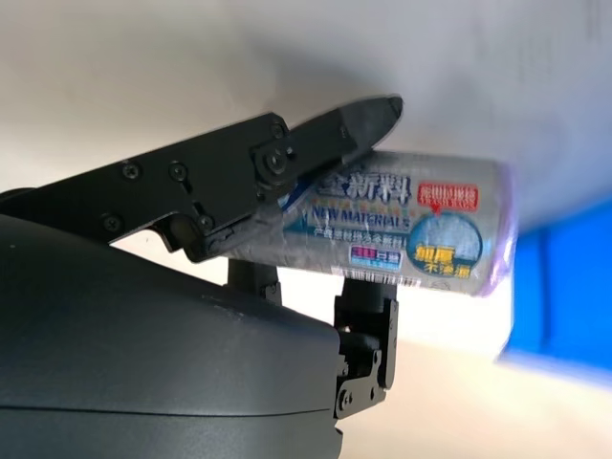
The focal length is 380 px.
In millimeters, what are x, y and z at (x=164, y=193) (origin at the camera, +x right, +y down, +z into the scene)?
(-31, -8, 78)

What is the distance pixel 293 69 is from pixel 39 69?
0.395 ft

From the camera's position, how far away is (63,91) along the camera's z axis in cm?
18.3

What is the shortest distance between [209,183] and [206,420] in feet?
0.16

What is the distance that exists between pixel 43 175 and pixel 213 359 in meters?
0.26

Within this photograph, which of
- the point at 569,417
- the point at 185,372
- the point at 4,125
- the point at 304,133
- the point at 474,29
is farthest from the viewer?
the point at 569,417

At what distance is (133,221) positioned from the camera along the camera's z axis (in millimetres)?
75

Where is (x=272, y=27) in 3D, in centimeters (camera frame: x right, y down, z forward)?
(-1.6, -7.6, 14.0)

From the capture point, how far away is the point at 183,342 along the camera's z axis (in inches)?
2.43

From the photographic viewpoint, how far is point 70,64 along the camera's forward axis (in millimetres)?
168

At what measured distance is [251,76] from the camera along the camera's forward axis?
0.16m

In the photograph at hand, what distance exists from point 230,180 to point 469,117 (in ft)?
0.40

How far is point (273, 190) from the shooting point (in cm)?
9.3

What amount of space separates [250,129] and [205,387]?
57mm

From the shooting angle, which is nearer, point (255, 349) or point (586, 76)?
point (255, 349)

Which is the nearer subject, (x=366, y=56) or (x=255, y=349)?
(x=255, y=349)

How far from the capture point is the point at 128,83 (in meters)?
0.17

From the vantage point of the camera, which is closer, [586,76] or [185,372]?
[185,372]

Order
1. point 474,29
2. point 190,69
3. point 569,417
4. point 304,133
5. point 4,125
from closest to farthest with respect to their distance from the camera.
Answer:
point 304,133
point 474,29
point 190,69
point 4,125
point 569,417

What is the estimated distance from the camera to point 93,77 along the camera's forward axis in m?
0.17

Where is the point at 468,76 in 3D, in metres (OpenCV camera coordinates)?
(0.060, -0.060, 0.145)

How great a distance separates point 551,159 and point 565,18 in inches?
2.75

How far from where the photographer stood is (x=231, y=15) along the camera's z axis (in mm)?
138
